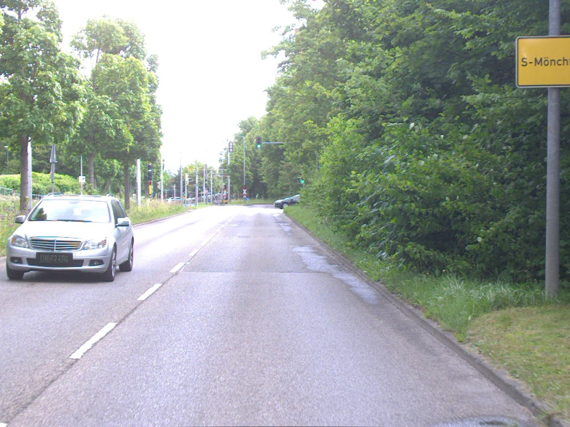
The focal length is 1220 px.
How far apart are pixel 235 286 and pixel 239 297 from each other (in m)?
1.76

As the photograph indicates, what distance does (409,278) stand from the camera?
58.5ft

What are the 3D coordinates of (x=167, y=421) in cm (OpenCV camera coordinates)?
(-79, 139, 821)

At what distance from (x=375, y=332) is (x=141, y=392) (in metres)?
4.70

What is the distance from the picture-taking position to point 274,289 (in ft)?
63.8

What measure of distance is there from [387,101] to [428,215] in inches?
246

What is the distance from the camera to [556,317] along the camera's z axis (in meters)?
13.2

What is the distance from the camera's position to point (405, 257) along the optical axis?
758 inches

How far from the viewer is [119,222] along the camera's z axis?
70.7 feet

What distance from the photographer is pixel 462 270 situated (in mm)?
16512

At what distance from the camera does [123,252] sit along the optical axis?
20.7 m

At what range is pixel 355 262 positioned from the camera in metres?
26.4

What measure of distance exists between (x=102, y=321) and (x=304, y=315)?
2536 millimetres

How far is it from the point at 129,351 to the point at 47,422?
350cm

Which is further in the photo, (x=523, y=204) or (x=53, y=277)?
(x=53, y=277)

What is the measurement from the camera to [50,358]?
36.0 ft

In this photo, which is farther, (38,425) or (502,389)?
(502,389)

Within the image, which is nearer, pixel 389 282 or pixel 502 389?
pixel 502 389

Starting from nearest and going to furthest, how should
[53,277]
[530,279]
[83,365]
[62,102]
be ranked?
[83,365]
[530,279]
[53,277]
[62,102]

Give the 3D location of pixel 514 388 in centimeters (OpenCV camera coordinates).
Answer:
(175, 132, 931)

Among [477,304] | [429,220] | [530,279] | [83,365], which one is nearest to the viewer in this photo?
[83,365]

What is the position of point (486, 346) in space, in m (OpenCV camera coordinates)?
(1.85, 1.22, 11.26)

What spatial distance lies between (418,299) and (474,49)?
6.12 meters
